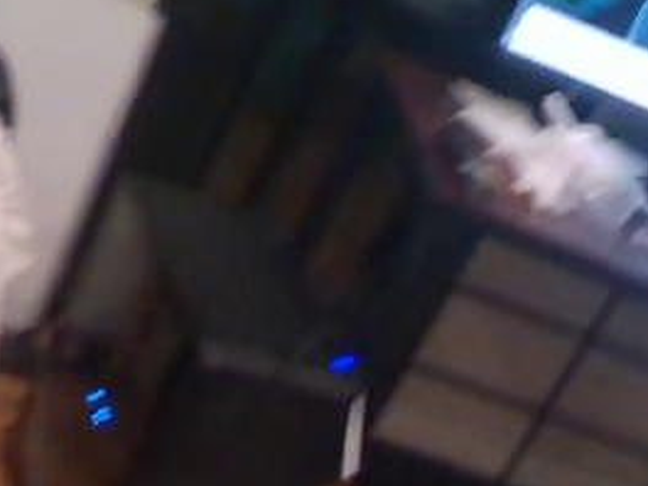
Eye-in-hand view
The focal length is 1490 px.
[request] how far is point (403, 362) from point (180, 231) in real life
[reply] Around 0.87 m.
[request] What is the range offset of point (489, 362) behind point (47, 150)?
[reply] Around 0.53 m.
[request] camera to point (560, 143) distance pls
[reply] Around 2.19 m.
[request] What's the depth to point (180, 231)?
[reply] Around 2.12 m.
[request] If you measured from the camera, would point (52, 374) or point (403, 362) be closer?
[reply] Point (52, 374).
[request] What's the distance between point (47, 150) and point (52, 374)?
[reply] Around 0.36 m.
